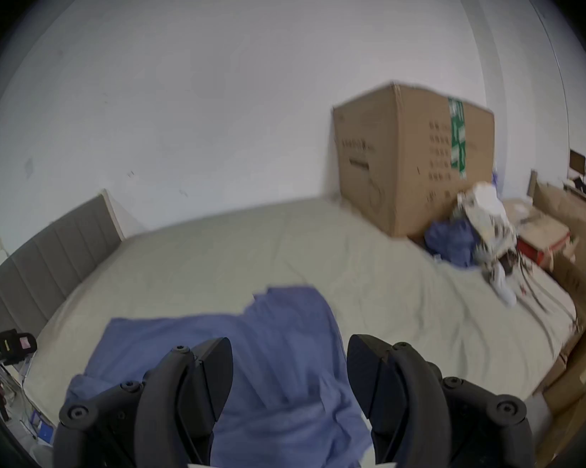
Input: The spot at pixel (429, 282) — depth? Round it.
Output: 43 cm.
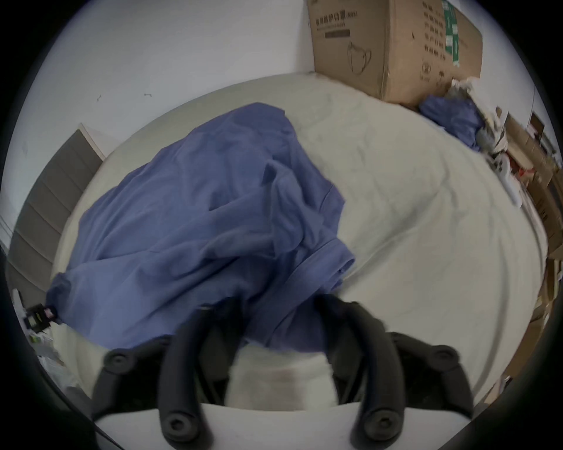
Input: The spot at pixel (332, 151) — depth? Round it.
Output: 19 cm.
